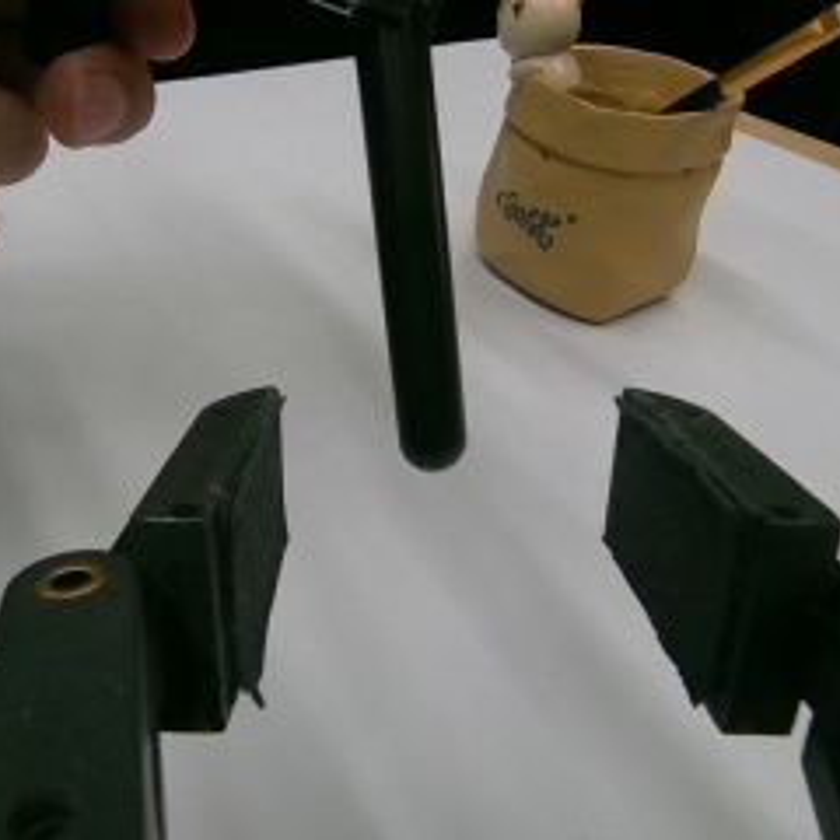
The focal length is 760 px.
(1) Would tapping the tan bag-shaped cup from the left move it closer to the middle of the image? Answer in JSON.
Solution: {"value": "no"}
(2) Does the right side of the frame lie nearer to the tan bag-shaped cup than the left side does? Answer in JSON.
Solution: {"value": "yes"}
